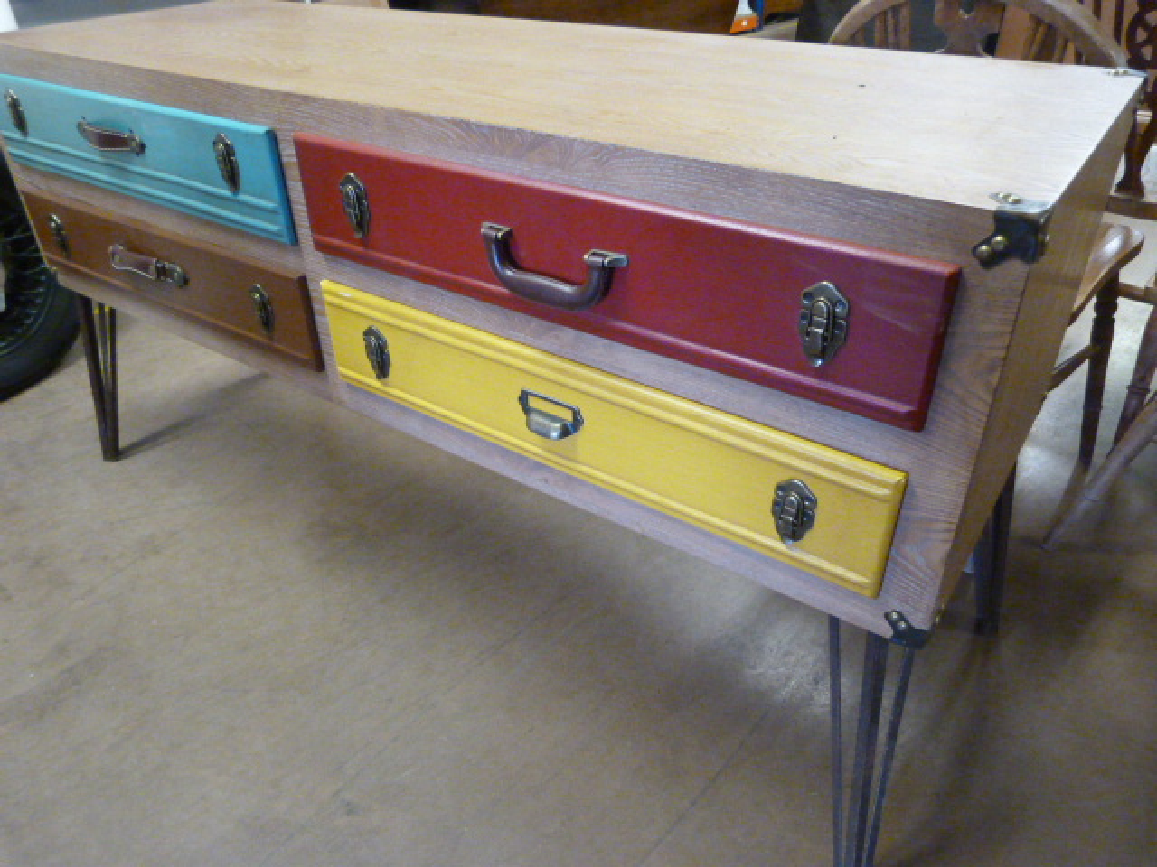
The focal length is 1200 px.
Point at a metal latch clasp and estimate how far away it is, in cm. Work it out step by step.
Location: (823, 322)
Endpoints: (818, 365), (825, 280)
Span in the image = √((825 − 818)² + (365 − 280)²) = 85 px
Actual span ≈ 7.5 cm
Depth = focal length × actual span ÷ span in the image = 1200 × 7.5 ÷ 85 = 105.9 cm
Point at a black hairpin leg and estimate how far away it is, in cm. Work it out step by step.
Location: (993, 560)
Endpoints: (982, 634), (1013, 466)
Span in the image = √((1013 − 982)² + (634 − 466)²) = 171 px
Actual span ≈ 23.9 cm
Depth = focal length × actual span ÷ span in the image = 1200 × 23.9 ÷ 171 = 167.7 cm
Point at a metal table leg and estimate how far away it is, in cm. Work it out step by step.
Location: (102, 371)
Endpoints: (91, 298), (112, 459)
Span in the image = √((112 − 91)² + (459 − 298)²) = 162 px
Actual span ≈ 29.2 cm
Depth = focal length × actual span ÷ span in the image = 1200 × 29.2 ÷ 162 = 216.3 cm
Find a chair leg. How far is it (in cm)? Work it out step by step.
Location: (1098, 365)
Endpoints: (1083, 465), (1112, 279)
Span in the image = √((1112 − 1083)² + (465 − 279)²) = 188 px
Actual span ≈ 31.0 cm
Depth = focal length × actual span ÷ span in the image = 1200 × 31.0 ÷ 188 = 197.9 cm
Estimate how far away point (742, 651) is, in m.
1.744
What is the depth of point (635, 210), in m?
1.121
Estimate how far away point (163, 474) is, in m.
2.208
